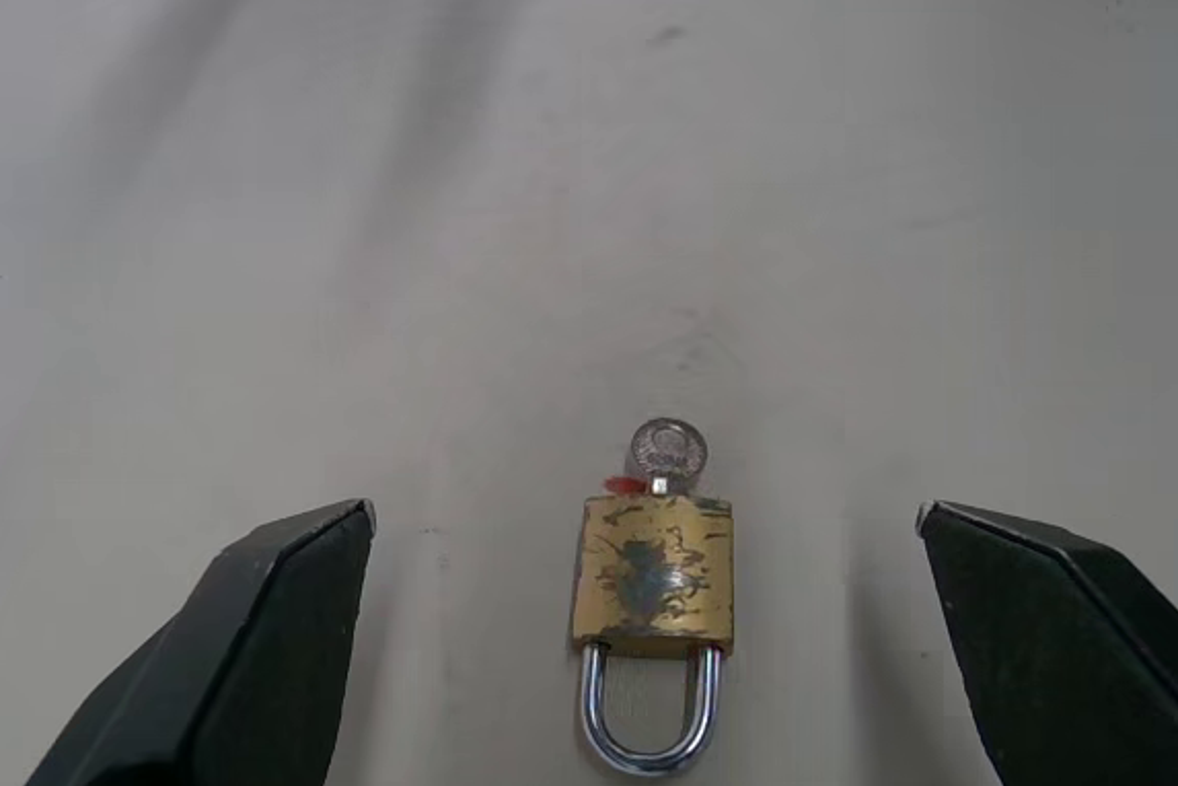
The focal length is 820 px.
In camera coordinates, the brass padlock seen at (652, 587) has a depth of 0.11 m.
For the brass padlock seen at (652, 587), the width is 0.02 m.
